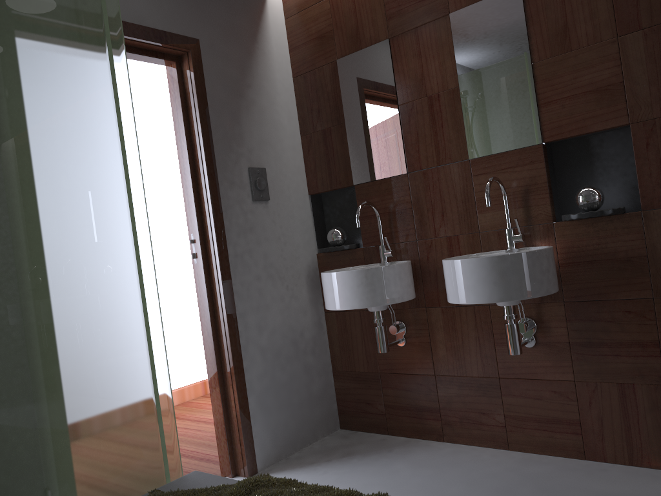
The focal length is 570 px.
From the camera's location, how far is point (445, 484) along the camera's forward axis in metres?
2.24

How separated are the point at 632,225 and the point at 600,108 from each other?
0.45m

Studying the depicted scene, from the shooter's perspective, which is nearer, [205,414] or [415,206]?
[415,206]

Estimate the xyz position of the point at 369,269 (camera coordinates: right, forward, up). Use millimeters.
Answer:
(165, 2415, -91)

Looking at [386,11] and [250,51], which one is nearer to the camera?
[386,11]

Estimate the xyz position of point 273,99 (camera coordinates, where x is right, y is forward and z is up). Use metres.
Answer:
(-0.29, 2.95, 0.76)

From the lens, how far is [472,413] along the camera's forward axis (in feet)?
8.44

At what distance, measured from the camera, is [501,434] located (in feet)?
8.17

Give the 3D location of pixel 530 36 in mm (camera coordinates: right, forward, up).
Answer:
(795, 2270, 838)

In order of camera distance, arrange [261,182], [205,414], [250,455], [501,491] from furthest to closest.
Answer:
1. [205,414]
2. [261,182]
3. [250,455]
4. [501,491]

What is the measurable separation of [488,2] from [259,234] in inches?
56.5

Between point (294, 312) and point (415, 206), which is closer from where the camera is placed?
point (415, 206)

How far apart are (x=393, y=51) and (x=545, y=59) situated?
717 mm

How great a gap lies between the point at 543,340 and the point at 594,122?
876 millimetres

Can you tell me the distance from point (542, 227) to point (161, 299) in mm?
2807

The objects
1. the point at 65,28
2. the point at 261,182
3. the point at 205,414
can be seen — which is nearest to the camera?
the point at 65,28

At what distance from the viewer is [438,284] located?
262 centimetres

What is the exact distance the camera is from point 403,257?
2.73 m

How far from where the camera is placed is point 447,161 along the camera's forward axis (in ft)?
8.35

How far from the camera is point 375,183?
280cm

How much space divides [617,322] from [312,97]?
181 centimetres

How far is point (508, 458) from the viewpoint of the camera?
7.85ft

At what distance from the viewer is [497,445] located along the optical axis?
2508 mm
